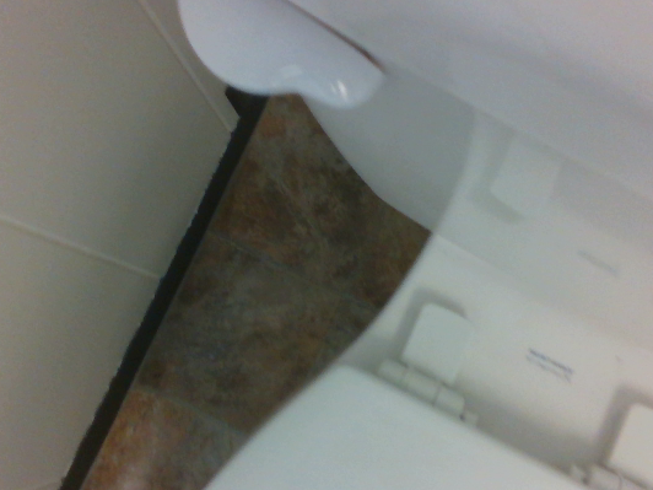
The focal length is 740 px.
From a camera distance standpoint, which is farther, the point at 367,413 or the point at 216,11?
the point at 367,413

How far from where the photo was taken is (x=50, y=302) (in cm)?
59.2

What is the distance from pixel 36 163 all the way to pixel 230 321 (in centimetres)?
41.5

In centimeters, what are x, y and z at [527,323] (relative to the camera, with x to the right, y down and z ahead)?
(13.3, 5.2, 49.9)

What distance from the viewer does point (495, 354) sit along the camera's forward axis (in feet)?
1.63

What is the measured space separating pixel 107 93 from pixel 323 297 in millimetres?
406

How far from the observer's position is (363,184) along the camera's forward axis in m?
0.89

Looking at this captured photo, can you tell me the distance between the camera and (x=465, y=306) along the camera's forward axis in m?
0.51

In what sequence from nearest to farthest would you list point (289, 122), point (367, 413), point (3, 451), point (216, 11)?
1. point (216, 11)
2. point (367, 413)
3. point (3, 451)
4. point (289, 122)

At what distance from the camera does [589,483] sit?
447 mm

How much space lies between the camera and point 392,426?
0.45m

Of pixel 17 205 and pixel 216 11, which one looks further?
pixel 17 205

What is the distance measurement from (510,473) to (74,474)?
58.6 cm

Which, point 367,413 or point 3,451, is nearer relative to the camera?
point 367,413

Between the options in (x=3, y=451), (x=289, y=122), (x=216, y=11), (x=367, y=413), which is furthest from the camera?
(x=289, y=122)

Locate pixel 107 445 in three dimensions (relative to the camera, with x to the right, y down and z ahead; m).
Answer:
(-0.258, 0.236, 0.872)

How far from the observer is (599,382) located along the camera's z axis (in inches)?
19.25

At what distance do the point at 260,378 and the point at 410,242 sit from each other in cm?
24.0

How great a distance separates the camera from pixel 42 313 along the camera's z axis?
587 mm

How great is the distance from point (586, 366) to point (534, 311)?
0.156 feet

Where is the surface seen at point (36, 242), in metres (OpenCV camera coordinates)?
(-0.210, -0.002, 0.538)

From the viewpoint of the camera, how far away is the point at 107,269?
0.66 metres

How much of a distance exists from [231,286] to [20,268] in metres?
0.37
